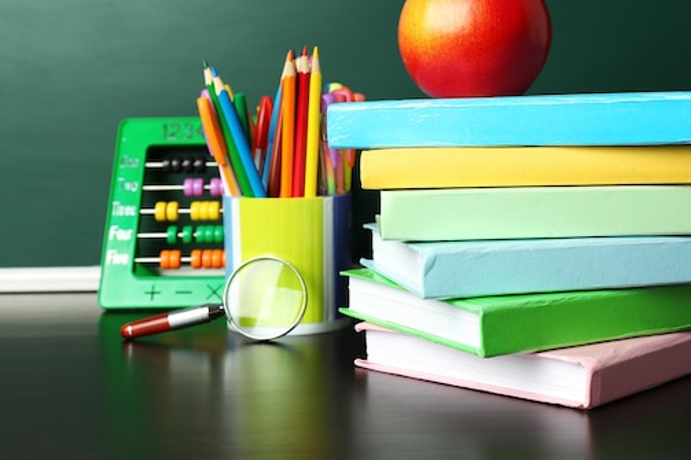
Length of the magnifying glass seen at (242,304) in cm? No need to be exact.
11
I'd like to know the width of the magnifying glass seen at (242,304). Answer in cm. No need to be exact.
4
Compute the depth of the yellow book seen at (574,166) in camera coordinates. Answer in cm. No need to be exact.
78
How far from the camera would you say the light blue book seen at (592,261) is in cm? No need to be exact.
76
